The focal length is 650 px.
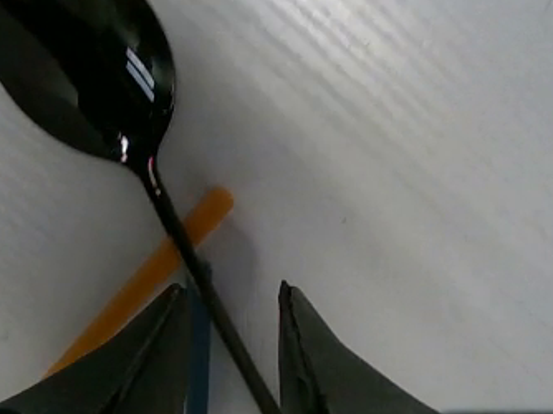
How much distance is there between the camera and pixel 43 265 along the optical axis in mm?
171

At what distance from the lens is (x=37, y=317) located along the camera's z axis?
176 millimetres

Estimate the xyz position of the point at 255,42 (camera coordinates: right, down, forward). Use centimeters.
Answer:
(-0.5, -4.0, 16.1)

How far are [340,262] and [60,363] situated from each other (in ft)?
0.274

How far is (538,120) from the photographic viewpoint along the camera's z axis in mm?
176

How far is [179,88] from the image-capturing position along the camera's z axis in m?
0.162

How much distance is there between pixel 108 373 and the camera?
0.297 feet

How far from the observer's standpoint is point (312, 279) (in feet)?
0.596

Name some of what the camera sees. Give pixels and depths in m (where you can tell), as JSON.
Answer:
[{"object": "orange chopstick", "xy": [139, 290]}, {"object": "black spoon", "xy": [76, 52], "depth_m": 0.139}]

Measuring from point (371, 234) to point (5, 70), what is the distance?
10.1 cm

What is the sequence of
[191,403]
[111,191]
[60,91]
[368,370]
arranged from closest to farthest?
[368,370] < [60,91] < [111,191] < [191,403]

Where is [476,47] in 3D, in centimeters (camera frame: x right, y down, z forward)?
(5.1, -4.1, 16.8)

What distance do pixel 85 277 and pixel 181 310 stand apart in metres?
0.053

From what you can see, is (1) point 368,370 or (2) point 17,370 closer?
(1) point 368,370

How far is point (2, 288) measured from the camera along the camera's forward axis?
0.172 meters

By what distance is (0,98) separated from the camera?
15.8 centimetres

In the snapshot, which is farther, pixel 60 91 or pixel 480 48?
pixel 480 48
